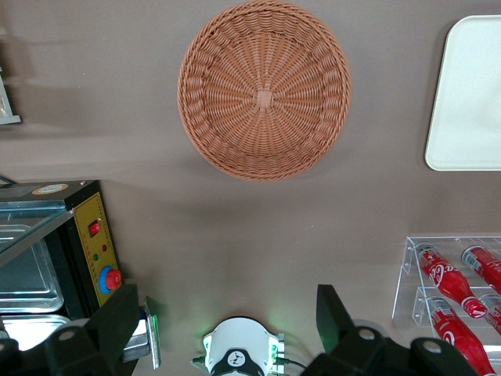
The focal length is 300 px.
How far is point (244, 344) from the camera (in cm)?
66.6
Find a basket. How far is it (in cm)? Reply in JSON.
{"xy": [264, 85], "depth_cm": 55.1}
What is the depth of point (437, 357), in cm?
9.1
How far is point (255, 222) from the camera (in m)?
0.652
